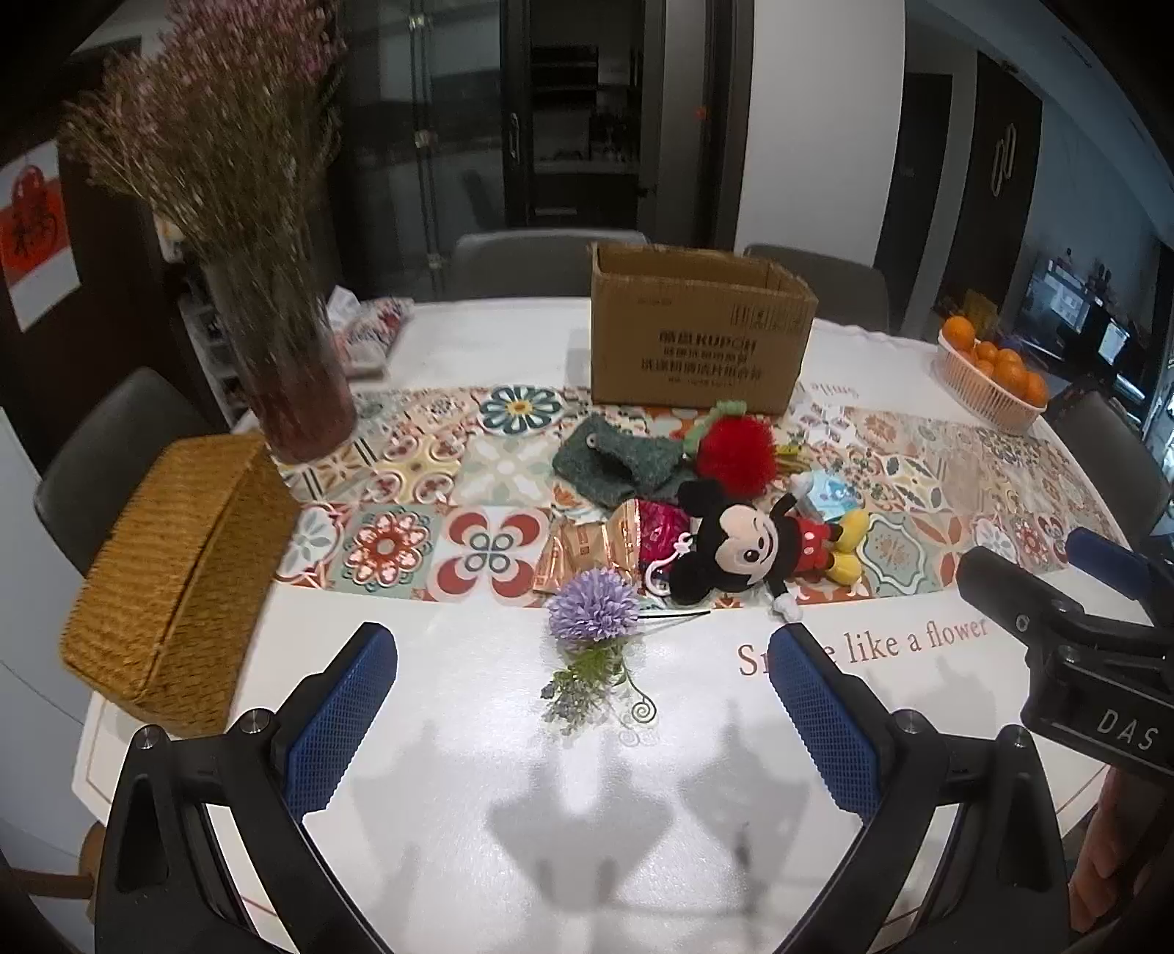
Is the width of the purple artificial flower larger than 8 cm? No
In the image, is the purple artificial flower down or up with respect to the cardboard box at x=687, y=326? Down
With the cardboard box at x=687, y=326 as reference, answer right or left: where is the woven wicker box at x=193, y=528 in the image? Left
